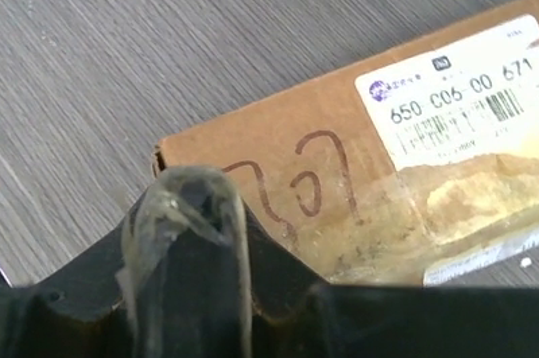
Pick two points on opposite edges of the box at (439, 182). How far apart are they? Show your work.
Physical size ~ 8.5 cm
Endpoints: (387, 51), (473, 269)
Size in the image = sqrt((473 - 387)**2 + (269 - 51)**2) = 234 px
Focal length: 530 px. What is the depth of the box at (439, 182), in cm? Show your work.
Depth = focal length * physical size / size in the image = 530 * 8.5 / 234 = 19.3 cm
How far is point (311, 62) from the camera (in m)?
0.27
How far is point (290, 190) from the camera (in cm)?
18.0
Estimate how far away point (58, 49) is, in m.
0.28
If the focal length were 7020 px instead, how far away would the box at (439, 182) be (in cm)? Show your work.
Depth = focal length * physical size / size in the image = 7020 * 8.5 / 234 = 255.0 cm
